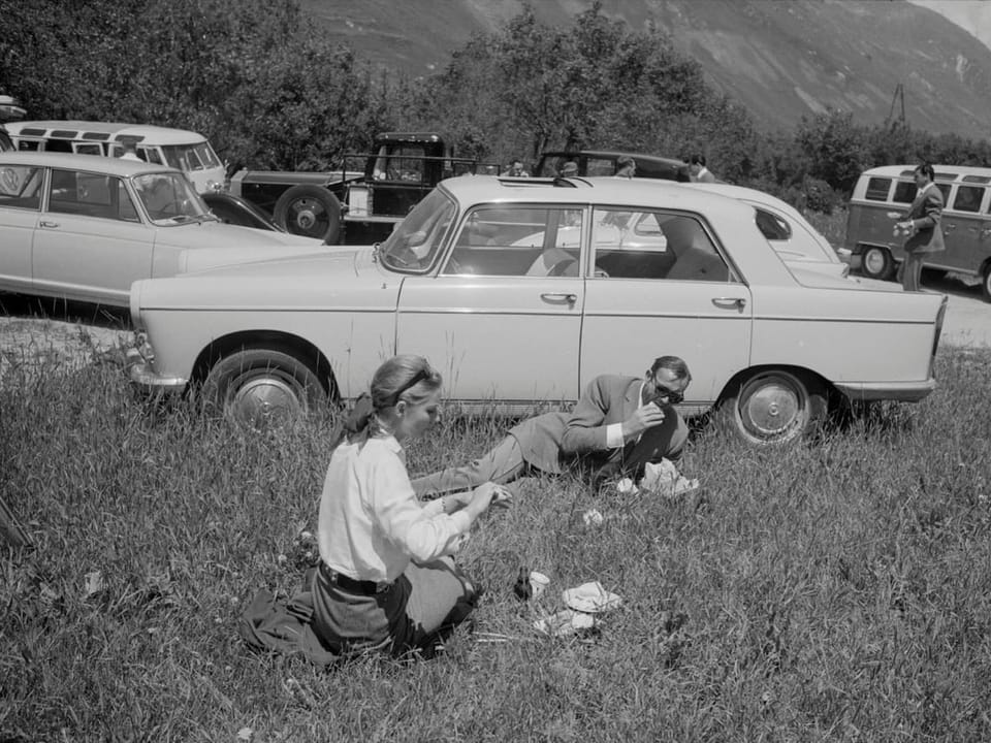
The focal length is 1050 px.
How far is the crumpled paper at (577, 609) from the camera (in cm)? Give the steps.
Endpoints: (543, 634), (602, 585)
True size ≈ 30.5 cm
Apparent size = √((602 − 543)² + (634 − 585)²) = 77 px
Distance from the camera = focal length × true size / apparent size = 1050 × 30.5 / 77 = 415.9 cm
